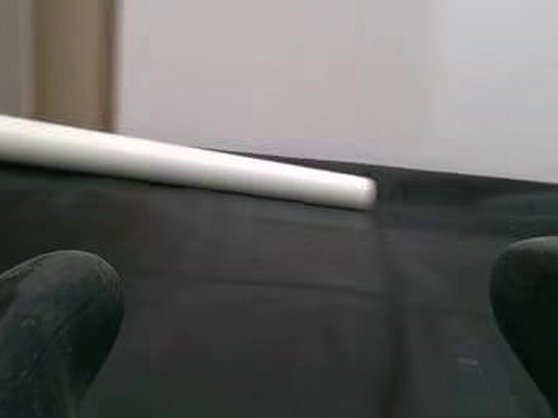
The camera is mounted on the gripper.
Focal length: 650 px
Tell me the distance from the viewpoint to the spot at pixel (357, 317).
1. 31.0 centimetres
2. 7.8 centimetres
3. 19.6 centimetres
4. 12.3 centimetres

1

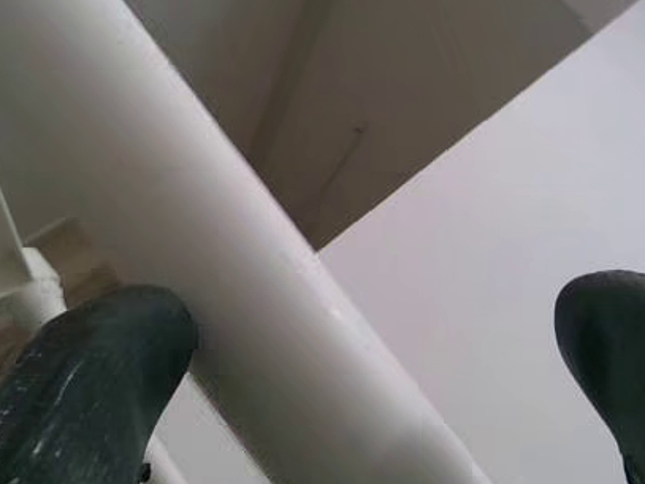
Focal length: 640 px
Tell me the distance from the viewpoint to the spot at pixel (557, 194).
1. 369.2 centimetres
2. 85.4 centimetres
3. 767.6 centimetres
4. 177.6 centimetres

2

